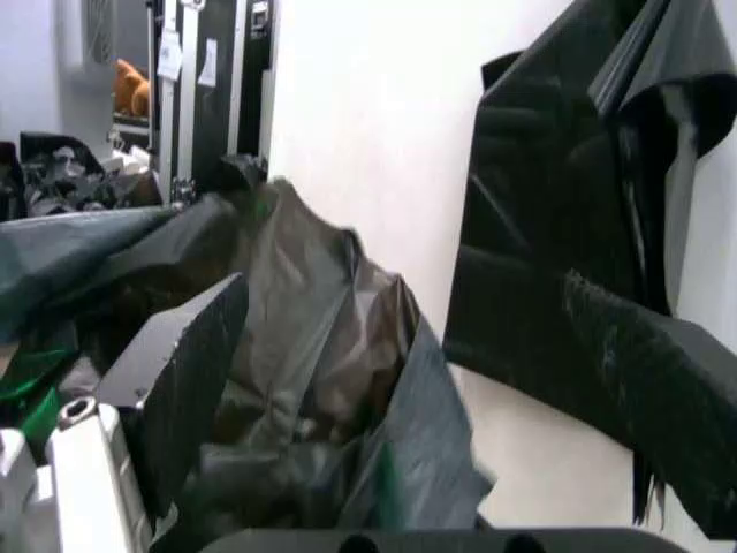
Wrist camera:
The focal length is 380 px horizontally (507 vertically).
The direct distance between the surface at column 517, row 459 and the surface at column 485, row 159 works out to 27.9 centimetres.
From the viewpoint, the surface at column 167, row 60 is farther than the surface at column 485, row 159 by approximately 63.0 centimetres.
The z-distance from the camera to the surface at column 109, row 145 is 153.7 centimetres.
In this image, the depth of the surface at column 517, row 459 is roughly 46.1 centimetres.
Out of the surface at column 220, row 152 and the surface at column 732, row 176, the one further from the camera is the surface at column 220, row 152.
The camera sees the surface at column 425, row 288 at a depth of 56.0 centimetres.
